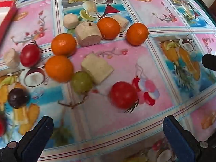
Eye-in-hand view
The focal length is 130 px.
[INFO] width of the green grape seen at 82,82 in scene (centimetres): 3
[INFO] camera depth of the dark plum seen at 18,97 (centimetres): 13
